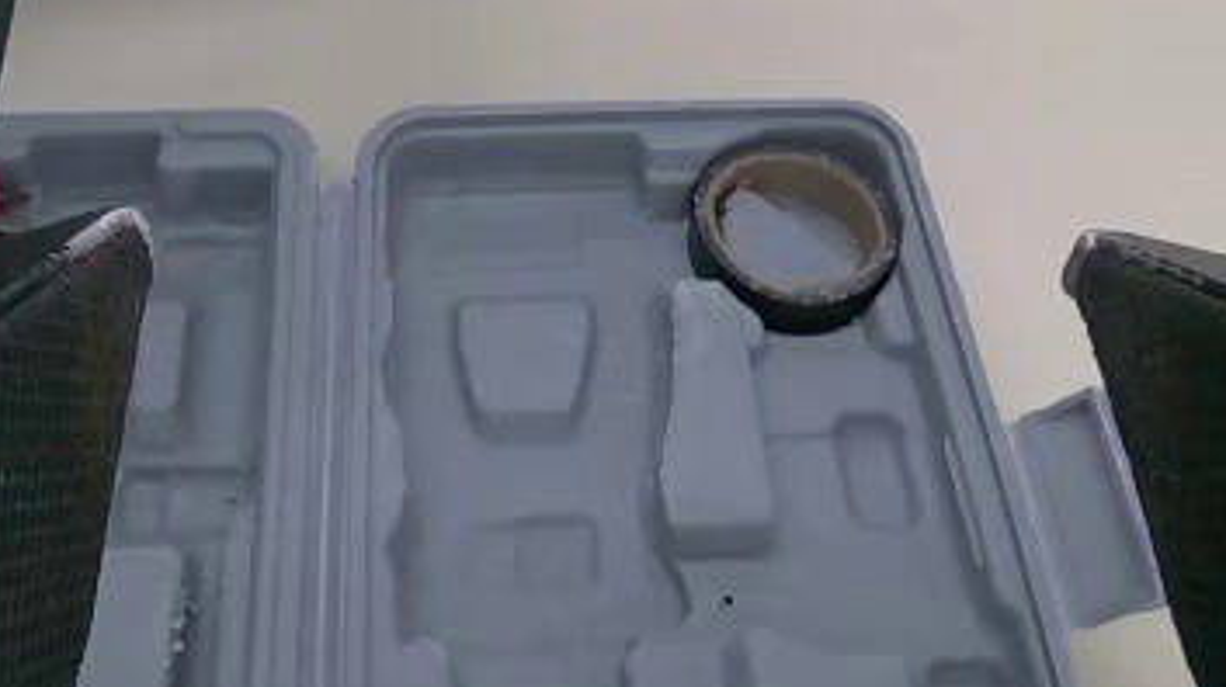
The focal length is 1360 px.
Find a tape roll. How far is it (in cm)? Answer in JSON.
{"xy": [786, 182], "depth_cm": 29.6}
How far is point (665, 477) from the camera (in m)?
0.252
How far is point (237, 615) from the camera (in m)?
0.235
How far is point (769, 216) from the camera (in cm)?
29.5
